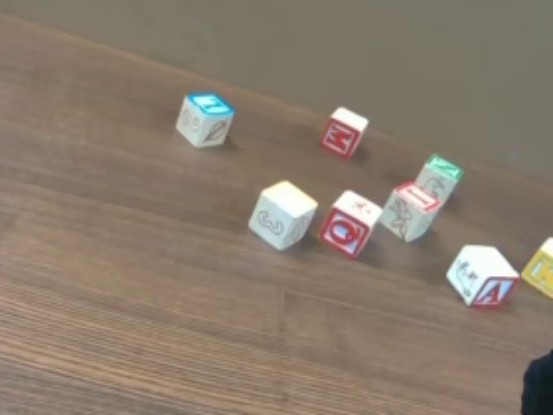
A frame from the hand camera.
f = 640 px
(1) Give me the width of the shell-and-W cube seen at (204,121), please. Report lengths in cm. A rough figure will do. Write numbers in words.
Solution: four centimetres
